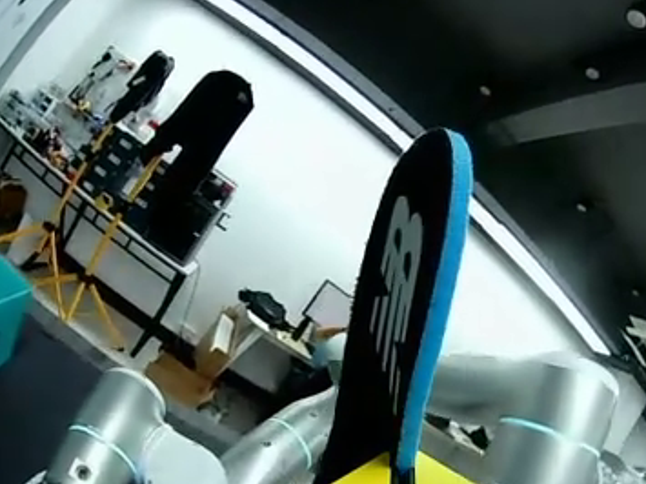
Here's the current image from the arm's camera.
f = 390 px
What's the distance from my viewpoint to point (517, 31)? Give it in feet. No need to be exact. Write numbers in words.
Seven feet
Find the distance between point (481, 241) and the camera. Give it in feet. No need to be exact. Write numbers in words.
Twelve feet
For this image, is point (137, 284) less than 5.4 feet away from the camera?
No
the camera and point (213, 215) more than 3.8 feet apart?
Yes
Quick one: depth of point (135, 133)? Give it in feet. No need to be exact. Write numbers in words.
Eight feet
